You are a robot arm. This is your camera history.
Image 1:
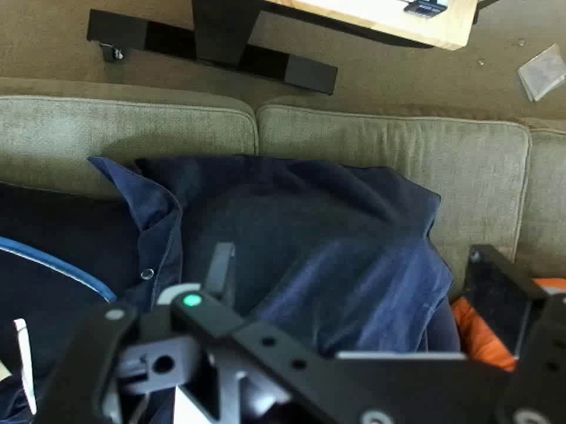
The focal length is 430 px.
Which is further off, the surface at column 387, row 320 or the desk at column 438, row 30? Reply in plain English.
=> It's the desk at column 438, row 30.
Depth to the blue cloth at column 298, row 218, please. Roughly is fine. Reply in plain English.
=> Roughly 668 mm from the viewpoint.
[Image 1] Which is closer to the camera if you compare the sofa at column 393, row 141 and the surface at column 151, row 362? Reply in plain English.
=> the surface at column 151, row 362
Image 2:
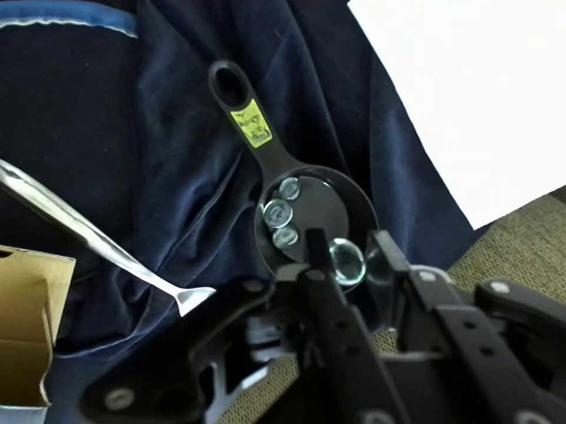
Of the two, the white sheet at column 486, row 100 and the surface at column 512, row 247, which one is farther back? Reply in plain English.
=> The surface at column 512, row 247 is the farther one.
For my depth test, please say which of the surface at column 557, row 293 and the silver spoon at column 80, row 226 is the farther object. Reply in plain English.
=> The surface at column 557, row 293 is further.
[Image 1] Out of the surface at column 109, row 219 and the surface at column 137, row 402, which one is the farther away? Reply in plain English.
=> The surface at column 109, row 219 is the more distant one.
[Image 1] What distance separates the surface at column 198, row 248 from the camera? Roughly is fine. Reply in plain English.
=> The camera is 661 mm from the surface at column 198, row 248.
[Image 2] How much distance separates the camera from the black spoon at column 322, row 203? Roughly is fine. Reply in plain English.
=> It's about 296 mm away.
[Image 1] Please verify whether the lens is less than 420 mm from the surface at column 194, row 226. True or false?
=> false
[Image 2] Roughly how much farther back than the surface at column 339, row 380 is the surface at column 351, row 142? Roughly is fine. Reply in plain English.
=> The surface at column 351, row 142 is farther by 215 mm.
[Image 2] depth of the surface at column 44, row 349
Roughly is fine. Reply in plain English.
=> Looks like 261 mm.
